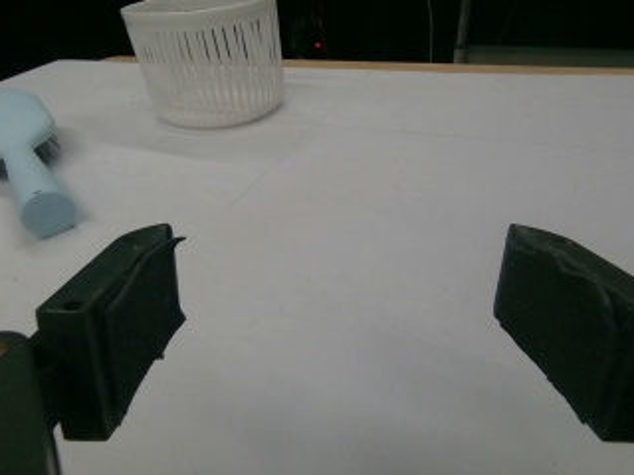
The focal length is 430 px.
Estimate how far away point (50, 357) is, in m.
0.066
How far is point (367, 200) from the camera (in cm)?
25.9
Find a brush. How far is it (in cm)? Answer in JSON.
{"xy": [0, 123], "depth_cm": 32.8}
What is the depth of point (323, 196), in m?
0.268
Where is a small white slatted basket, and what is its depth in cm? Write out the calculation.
Pixel: (205, 42)
Edges: (141, 63), (280, 63)
Span in pixels = 280 − 141 = 139 px
Actual span ≈ 11.5 cm
Depth = focal length × actual span ÷ span in pixels = 430 × 11.5 ÷ 139 = 35.6 cm
